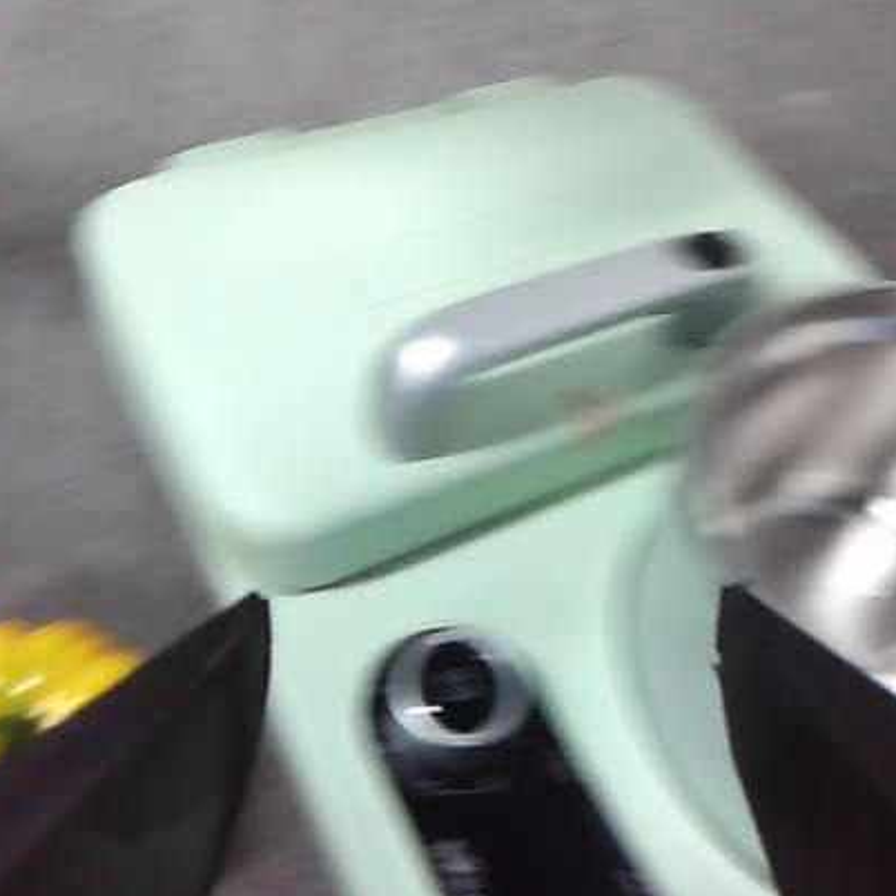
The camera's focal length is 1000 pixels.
1. If the gripper were to line up with the lid at (268, 275), would it shift left or right? Tell me briefly.
Left.
2. How far must you still advance to be level with the lid at (268, 275)? (in mm) Tell me briefly.
The lid at (268, 275) is 225 mm ahead.
